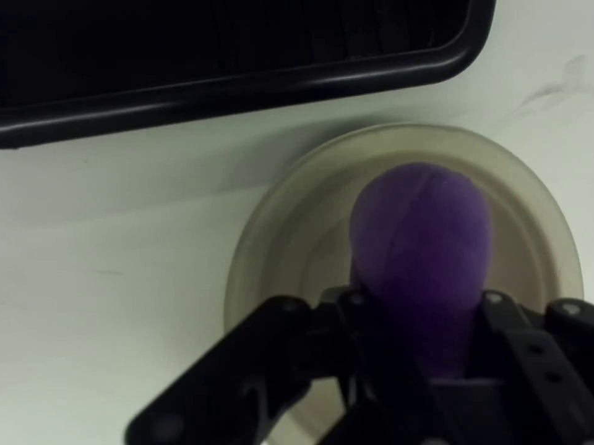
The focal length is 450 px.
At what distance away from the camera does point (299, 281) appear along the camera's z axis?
208mm

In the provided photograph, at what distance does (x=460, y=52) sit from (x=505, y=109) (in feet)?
0.17

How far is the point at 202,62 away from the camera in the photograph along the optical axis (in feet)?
0.69

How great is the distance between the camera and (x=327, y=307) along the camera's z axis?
0.13m

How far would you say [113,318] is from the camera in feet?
0.68

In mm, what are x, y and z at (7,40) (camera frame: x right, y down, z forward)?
(-122, -77, 198)

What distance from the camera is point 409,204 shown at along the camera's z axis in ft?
0.42

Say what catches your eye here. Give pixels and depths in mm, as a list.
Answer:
- round beige plate (299,247): 200 mm
- rectangular black tray (228,96): 183 mm
- rounded purple toy (421,228): 124 mm

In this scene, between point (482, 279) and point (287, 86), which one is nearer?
point (482, 279)

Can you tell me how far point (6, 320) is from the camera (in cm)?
20.1

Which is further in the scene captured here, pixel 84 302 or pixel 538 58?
pixel 538 58

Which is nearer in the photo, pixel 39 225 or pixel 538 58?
pixel 39 225

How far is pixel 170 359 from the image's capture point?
0.693ft

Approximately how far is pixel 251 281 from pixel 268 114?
8.0 centimetres

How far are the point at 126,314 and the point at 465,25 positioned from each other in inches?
7.85

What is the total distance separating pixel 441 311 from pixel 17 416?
0.622ft

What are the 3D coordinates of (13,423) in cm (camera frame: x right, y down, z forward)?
(-12.3, 8.7, 20.3)

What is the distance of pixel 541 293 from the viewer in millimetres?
206
